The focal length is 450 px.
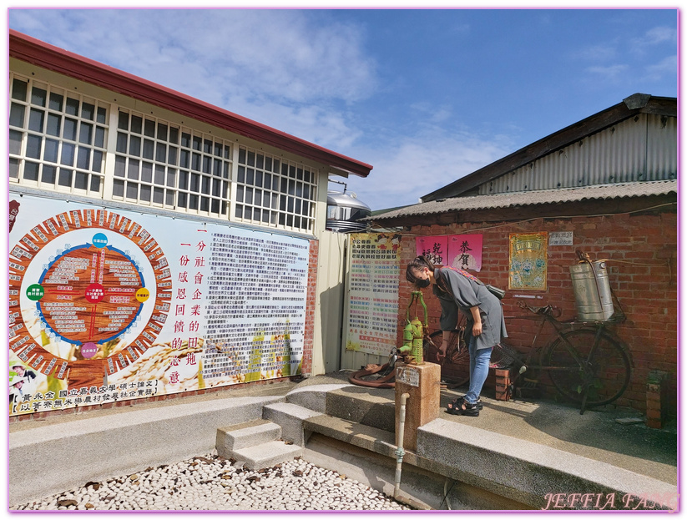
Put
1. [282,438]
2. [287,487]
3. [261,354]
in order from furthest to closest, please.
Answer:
[261,354], [282,438], [287,487]

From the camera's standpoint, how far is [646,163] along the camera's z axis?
7.08 metres

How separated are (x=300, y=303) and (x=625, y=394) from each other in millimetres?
4715

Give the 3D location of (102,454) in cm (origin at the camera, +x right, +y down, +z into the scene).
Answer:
(-250, 202, 462)

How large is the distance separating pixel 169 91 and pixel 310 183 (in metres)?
2.89

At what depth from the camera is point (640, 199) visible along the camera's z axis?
525 centimetres

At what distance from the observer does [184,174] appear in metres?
6.19

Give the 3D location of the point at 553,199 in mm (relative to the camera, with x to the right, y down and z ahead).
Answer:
(2816, -816, 5969)

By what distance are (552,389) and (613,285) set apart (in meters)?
1.53

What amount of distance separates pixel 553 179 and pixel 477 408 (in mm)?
4961

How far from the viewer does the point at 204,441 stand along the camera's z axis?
5.43 m

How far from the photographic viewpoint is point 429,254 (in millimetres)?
7051

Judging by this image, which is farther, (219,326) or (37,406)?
(219,326)

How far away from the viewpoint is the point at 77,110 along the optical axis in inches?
206

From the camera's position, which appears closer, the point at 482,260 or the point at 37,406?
the point at 37,406

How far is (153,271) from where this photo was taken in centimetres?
575

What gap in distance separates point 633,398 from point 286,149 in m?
5.81

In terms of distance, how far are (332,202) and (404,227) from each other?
10.2ft

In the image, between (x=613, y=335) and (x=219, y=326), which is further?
(x=219, y=326)

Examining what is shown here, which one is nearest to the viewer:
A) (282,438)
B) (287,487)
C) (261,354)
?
(287,487)

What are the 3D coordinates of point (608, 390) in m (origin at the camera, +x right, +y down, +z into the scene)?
(3.20, 1.58, 5.39)

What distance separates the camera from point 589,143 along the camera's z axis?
7727 mm

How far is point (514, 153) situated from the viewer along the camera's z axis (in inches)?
334
